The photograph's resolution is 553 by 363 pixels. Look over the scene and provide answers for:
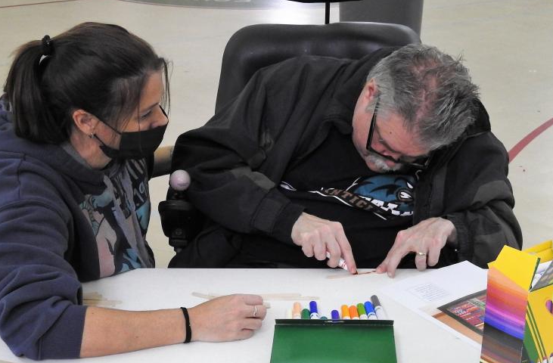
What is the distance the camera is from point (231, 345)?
1.33m

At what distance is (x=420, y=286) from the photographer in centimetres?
154

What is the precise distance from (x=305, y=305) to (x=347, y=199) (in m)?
0.58

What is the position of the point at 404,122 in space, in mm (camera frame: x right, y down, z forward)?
(294, -135, 1761)

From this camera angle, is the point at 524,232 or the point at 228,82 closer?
the point at 228,82

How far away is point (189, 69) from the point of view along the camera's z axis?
525 cm

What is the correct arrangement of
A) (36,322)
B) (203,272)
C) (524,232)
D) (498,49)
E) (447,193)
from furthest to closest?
1. (498,49)
2. (524,232)
3. (447,193)
4. (203,272)
5. (36,322)

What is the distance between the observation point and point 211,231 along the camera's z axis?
79.5 inches

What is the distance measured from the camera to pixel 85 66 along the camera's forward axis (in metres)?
1.46

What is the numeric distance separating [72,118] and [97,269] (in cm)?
31

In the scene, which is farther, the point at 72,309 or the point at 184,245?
the point at 184,245

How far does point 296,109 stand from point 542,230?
1556 mm

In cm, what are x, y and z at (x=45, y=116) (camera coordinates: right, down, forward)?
(-42, -12, 143)

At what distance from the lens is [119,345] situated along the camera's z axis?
1297 millimetres

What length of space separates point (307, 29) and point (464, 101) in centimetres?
67

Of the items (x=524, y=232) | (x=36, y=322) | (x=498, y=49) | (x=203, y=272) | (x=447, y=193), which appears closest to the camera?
(x=36, y=322)

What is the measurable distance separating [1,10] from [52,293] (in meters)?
6.32

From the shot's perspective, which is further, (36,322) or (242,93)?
(242,93)

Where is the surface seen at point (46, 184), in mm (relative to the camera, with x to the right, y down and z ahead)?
(-422, 5, 1427)

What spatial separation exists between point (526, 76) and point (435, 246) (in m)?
3.79

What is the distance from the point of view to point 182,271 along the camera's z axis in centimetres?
161

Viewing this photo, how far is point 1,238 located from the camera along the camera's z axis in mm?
1314

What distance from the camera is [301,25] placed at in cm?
232
